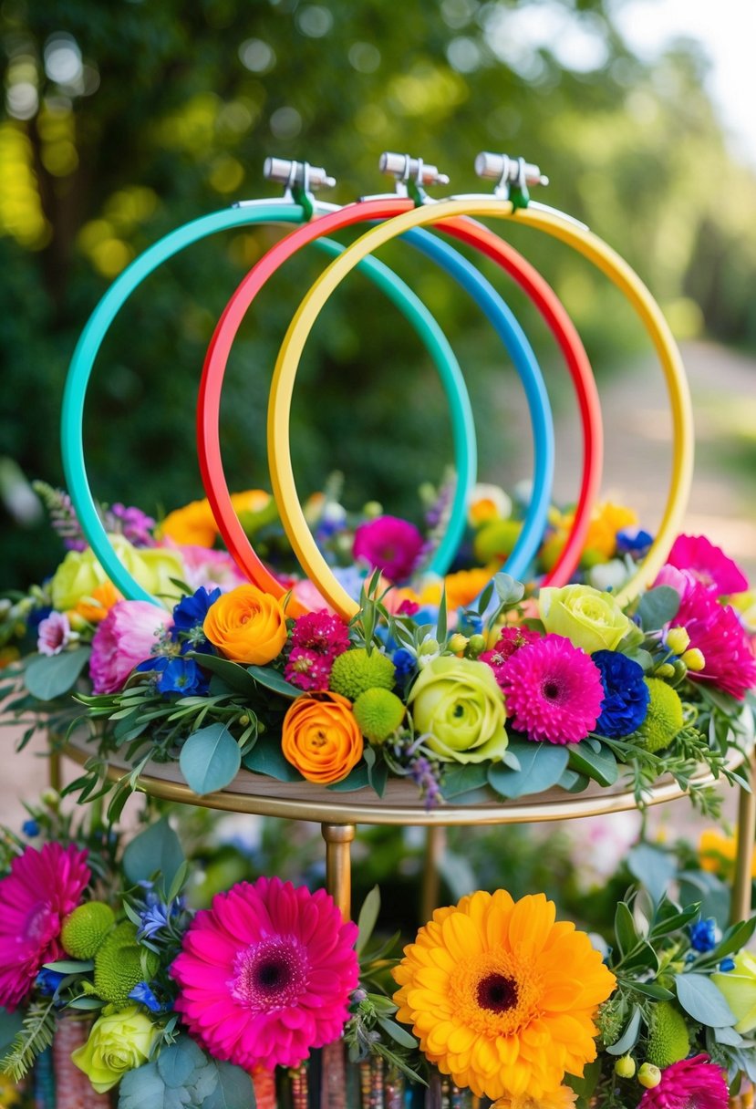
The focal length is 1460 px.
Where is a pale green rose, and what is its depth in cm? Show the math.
Position in the image: (134, 561)
Endpoints: (50, 583), (183, 565)
Span in the image = √((183 − 50)² + (583 − 565)²) = 134 px
Real span ≈ 7.2 cm
Depth = focal length × real span ÷ span in the image = 1460 × 7.2 ÷ 134 = 78.4 cm
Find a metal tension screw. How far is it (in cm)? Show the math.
Position in the image: (508, 172)
Endpoints: (476, 164), (548, 181)
Span in the image = √((548 − 476)² + (181 − 164)²) = 74 px
Real span ≈ 3.8 cm
Depth = focal length × real span ÷ span in the image = 1460 × 3.8 ÷ 74 = 75.0 cm
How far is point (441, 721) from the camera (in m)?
0.641
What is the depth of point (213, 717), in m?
0.669
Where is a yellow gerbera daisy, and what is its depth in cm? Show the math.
Position in the image: (502, 996)
Endpoints: (425, 925), (582, 1067)
Span in the image = √((582 − 425)² + (1067 − 925)²) = 212 px
Real span ≈ 9.5 cm
Depth = focal length × real span ÷ span in the image = 1460 × 9.5 ÷ 212 = 65.4 cm
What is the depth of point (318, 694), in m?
0.660
